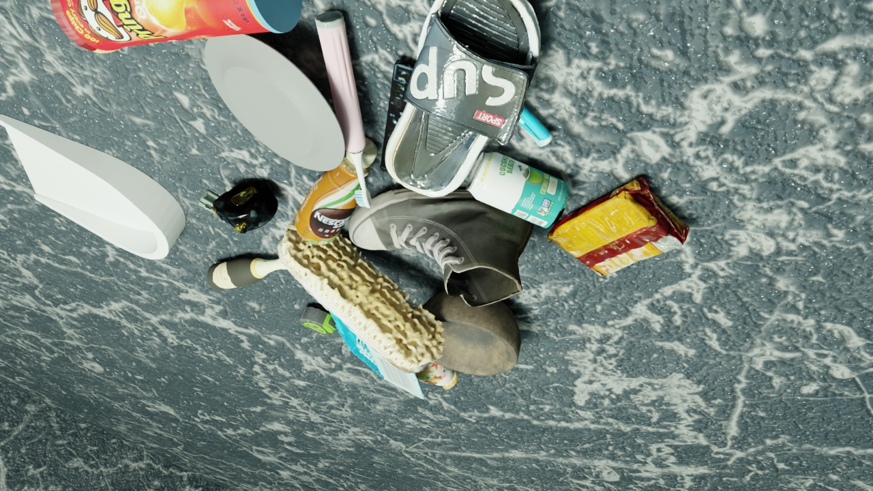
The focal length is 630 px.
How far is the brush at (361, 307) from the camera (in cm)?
84.7
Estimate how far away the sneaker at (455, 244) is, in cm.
73.4
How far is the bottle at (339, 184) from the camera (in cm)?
75.7
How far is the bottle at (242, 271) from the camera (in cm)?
98.0
